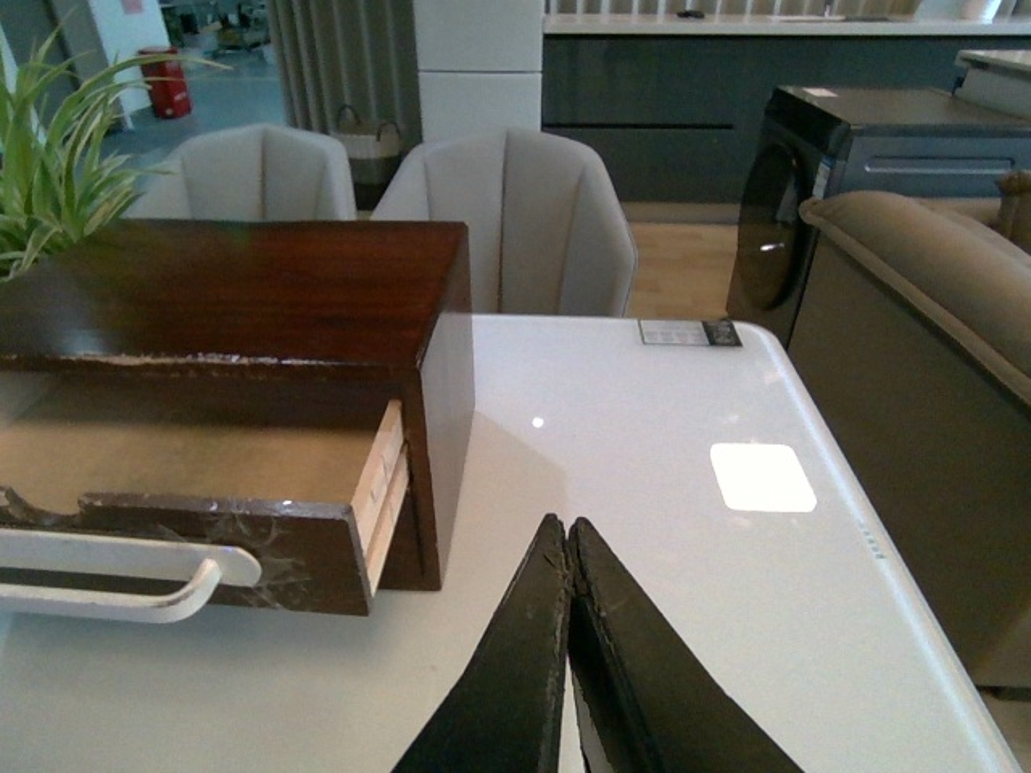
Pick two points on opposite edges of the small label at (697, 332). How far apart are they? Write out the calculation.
Physical size ≈ 13.3 cm
Edges: (640, 332), (735, 332)
Size in the image = 735 - 640 = 95 px
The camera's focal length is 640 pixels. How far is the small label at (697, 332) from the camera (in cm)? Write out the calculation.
Distance from the camera = focal length × physical size / size in the image = 640 × 13.3 / 95 = 89.6 cm
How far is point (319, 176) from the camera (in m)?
1.115
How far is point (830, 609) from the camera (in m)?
0.516
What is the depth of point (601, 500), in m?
0.612
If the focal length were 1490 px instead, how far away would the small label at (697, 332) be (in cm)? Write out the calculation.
Distance from the camera = focal length × physical size / size in the image = 1490 × 13.3 / 95 = 208.6 cm
